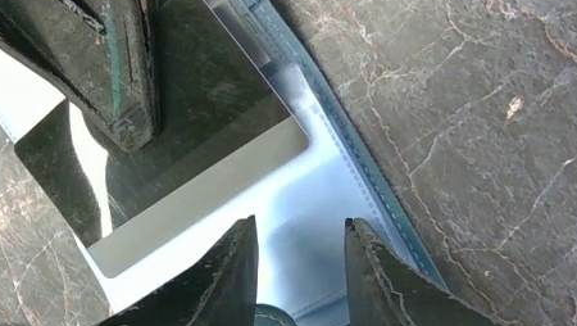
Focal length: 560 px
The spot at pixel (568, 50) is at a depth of 5 inches.
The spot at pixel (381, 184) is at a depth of 6 inches.
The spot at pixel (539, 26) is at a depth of 5 inches.
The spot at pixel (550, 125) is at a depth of 5 inches.
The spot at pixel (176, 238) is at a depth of 7 inches.
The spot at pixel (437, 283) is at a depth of 6 inches.
